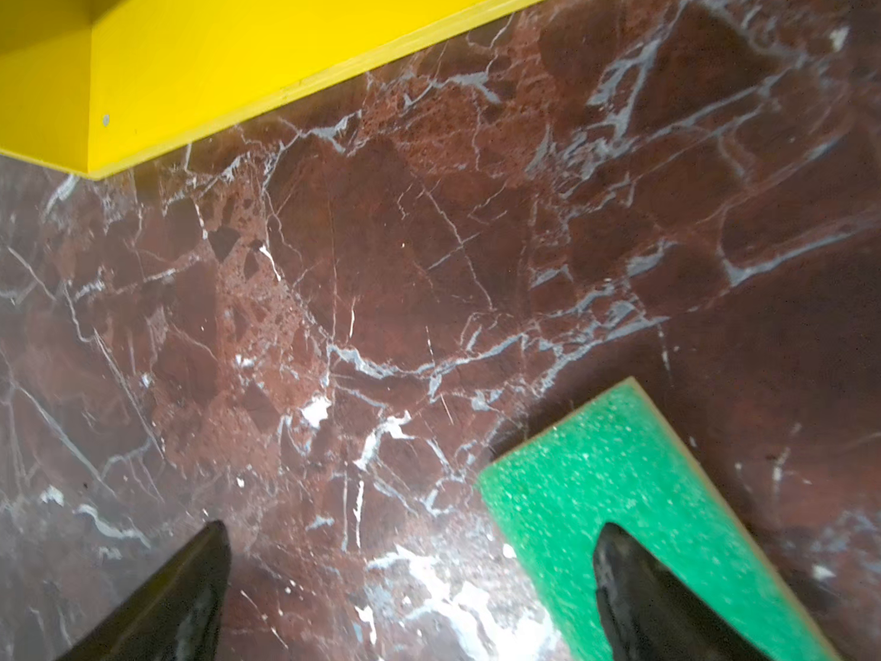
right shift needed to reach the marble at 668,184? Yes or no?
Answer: Yes
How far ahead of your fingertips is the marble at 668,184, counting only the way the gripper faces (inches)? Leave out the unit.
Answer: 3.6
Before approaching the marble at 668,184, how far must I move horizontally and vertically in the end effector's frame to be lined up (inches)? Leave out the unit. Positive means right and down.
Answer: 3.8, -2.4
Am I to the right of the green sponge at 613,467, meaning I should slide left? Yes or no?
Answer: No
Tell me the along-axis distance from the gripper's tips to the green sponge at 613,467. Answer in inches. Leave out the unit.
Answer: 1.5
